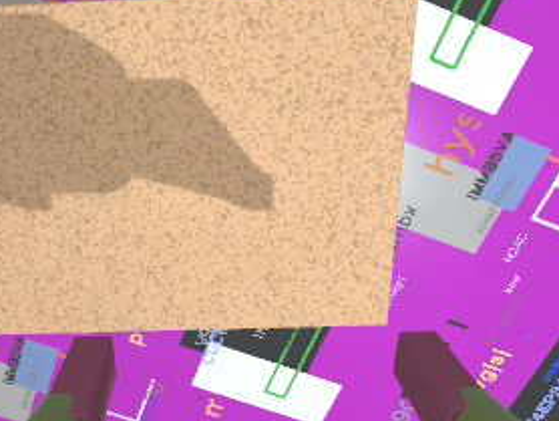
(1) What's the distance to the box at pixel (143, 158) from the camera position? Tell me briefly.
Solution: The depth of the box at pixel (143, 158) is 7.4in.
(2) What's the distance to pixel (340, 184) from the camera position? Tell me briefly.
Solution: The depth of pixel (340, 184) is 8.0in.
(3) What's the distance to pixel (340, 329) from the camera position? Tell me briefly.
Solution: The depth of pixel (340, 329) is 12.0in.
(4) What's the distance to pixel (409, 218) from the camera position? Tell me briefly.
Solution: The depth of pixel (409, 218) is 11.3in.
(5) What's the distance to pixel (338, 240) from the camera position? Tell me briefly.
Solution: The depth of pixel (338, 240) is 8.2in.
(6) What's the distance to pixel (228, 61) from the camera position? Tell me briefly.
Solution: The depth of pixel (228, 61) is 7.1in.
